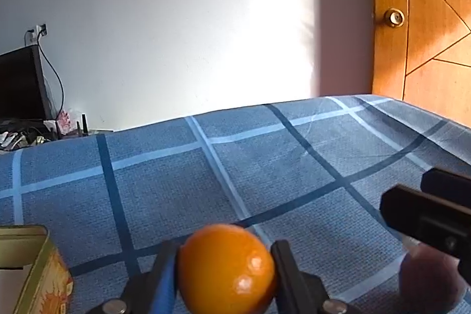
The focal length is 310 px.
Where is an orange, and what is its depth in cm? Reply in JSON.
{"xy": [226, 269], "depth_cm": 9.4}
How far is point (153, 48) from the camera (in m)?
1.272
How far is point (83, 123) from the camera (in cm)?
142.5
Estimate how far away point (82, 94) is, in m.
1.505
